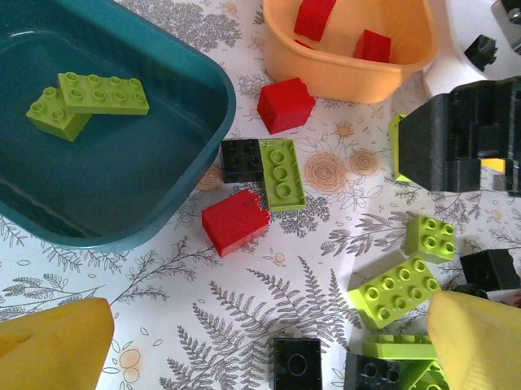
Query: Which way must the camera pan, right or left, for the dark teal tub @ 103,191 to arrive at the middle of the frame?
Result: left
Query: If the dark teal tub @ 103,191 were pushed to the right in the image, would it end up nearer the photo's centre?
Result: yes
